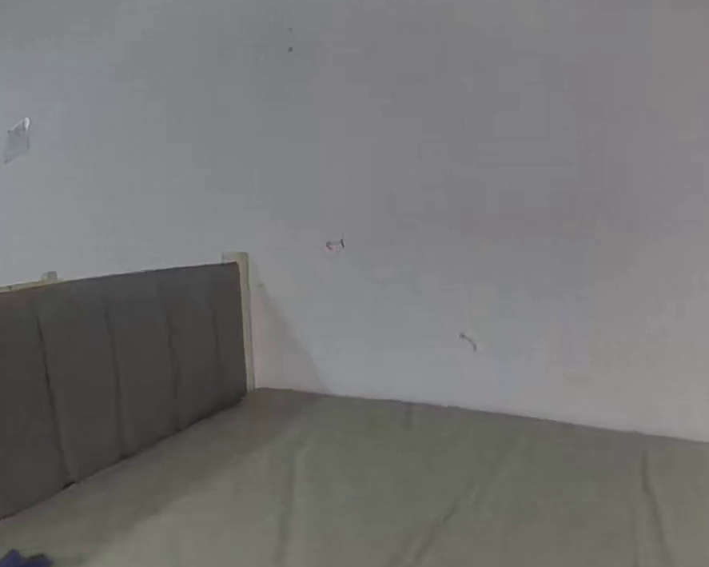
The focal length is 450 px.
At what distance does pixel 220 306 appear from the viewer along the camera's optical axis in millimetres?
1078

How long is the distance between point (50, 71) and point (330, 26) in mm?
1134

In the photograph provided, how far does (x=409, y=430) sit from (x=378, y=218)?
500mm

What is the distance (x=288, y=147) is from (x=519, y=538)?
1.013 m

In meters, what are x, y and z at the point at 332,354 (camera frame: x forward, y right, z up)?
(1.173, -0.057, -0.183)

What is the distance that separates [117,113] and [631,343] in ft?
5.223

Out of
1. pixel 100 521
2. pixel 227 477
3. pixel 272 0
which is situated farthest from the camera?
pixel 272 0

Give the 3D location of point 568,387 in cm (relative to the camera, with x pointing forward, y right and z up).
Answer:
(98.0, 50.5, -20.8)

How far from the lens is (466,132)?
3.365ft

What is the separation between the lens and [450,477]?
70.3 cm

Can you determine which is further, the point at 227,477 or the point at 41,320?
the point at 227,477

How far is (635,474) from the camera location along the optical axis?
27.85 inches

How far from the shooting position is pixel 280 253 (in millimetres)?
1199

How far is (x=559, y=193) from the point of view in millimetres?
968

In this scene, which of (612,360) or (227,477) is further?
(612,360)

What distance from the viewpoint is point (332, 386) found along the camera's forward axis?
117.4cm

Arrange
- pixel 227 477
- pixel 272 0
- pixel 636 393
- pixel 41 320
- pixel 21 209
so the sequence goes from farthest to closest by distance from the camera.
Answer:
pixel 21 209 > pixel 272 0 > pixel 636 393 > pixel 227 477 > pixel 41 320

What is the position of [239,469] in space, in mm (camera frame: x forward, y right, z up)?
(711, -192, -317)

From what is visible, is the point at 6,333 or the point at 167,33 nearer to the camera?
the point at 6,333

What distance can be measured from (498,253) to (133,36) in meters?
1.294

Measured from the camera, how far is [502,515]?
58.5 centimetres

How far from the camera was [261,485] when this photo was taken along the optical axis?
660mm

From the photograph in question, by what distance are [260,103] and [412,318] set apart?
68.9cm
